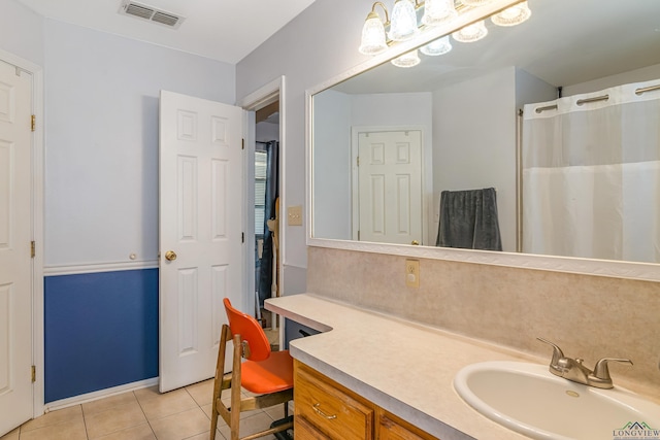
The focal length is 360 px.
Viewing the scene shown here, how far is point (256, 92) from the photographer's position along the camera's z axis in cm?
264

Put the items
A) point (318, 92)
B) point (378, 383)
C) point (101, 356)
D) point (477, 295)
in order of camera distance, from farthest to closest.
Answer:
point (101, 356) > point (318, 92) > point (477, 295) > point (378, 383)

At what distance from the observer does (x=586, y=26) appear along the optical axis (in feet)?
3.43

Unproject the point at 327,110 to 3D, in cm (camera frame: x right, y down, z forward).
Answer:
(-1, -60, 197)

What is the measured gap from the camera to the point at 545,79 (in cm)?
112

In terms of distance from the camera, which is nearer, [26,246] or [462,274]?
[462,274]

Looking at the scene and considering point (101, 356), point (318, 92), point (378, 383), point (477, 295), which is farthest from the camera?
point (101, 356)

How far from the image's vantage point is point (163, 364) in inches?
96.0

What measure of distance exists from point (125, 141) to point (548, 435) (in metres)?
2.77

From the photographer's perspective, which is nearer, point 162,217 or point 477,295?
point 477,295

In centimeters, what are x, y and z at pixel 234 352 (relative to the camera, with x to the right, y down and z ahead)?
(-39, 54, 146)

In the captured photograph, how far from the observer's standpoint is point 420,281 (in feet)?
4.74

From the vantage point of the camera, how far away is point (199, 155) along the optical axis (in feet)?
8.54

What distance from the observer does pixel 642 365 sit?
0.91m

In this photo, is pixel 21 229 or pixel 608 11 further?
pixel 21 229

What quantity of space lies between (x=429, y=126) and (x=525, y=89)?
379 mm

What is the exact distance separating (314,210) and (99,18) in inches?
72.1

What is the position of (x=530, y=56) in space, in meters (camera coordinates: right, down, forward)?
(0.65, -0.53, 1.16)

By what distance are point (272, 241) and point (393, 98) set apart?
283cm

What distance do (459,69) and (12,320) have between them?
2650 millimetres

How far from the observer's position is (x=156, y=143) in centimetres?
264

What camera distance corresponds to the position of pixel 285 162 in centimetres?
232

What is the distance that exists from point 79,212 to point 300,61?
1732 millimetres
